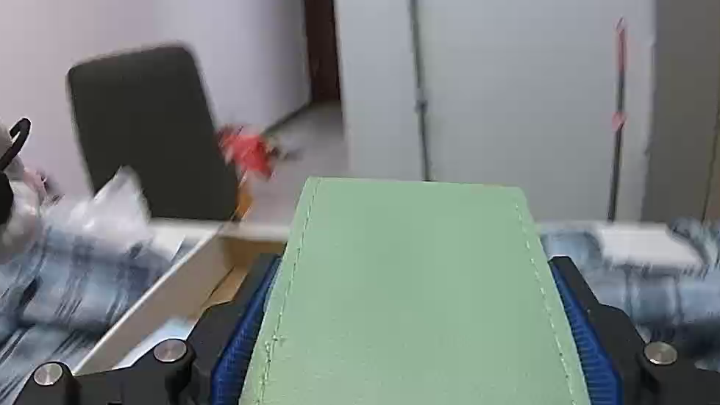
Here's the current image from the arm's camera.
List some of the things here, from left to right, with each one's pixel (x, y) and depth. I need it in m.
white plastic bag: [118, 216], 0.387 m
dark gray chair: [147, 111], 0.930 m

